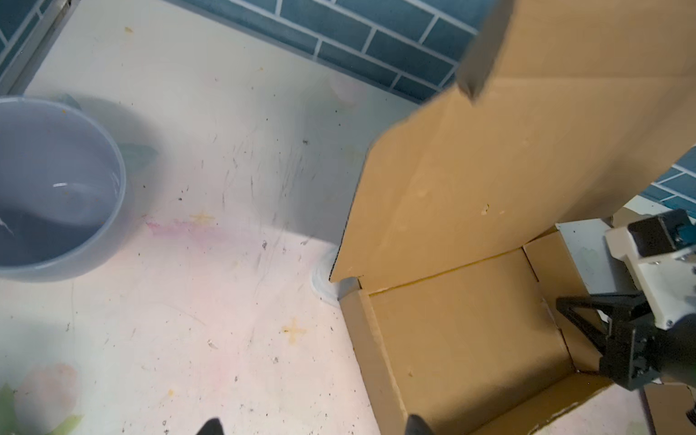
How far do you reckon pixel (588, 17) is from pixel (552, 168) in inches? Close to 5.1in.
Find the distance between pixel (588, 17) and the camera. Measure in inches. The camera is 5.8in from pixel (588, 17).
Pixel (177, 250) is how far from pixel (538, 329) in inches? Roughly 16.8in.
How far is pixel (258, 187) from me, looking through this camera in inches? Looks like 12.9in.
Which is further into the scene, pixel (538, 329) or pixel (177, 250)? Pixel (538, 329) is more distant.
